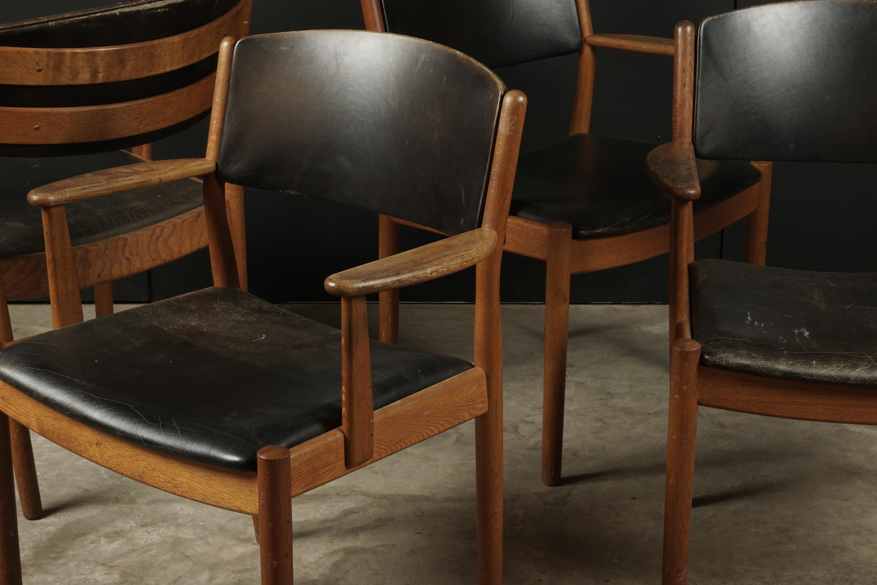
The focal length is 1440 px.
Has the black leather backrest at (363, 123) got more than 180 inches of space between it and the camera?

nope

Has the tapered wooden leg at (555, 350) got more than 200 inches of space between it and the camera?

nope

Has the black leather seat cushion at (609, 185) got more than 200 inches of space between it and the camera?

nope

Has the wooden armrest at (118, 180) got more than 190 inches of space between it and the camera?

nope

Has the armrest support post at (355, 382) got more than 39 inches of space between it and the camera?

yep

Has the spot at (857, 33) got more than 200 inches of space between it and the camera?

nope

